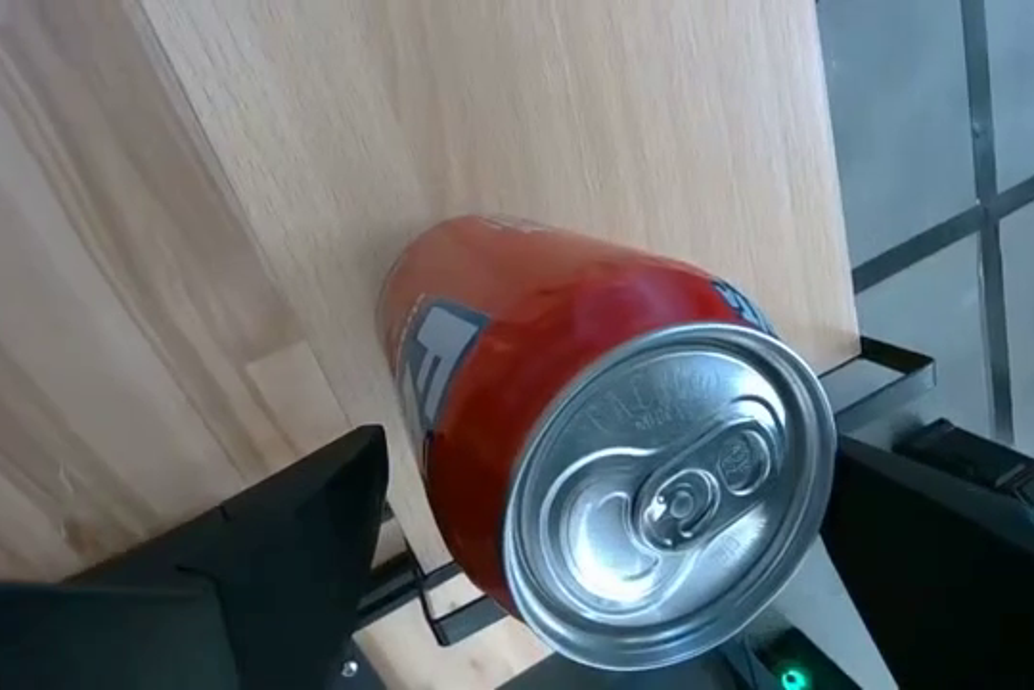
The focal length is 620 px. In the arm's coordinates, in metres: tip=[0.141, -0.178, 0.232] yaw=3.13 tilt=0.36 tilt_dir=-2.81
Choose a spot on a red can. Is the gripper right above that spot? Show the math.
Red can: at (560, 401)
Spot straight below the gripper: (612, 450)
Error right in the image: about -0.018 m
Error up in the image: about 0.018 m
Image right, in the arm's axes = (cos(yaw), sin(yaw)) = (cos(3.13), sin(3.13)) = (-1.000, 0.012)
Image up, in the arm's axes = (-sin(yaw), cos(yaw)) = (-0.012, -1.000)
Move = error right * image right + error up * image up = -0.018 * (-1.000, 0.012) + 0.018 * (-0.012, -1.000) = (0.018, -0.018) m
Target = tip + move = (0.141, -0.178) + (0.018, -0.018) = (0.159, -0.196) m
Length of the move = sqrt(0.018^2 + (-0.018)^2) = 0.025 m
Lined up (within 0.02 m)? 0.025 >= 0.02, so no
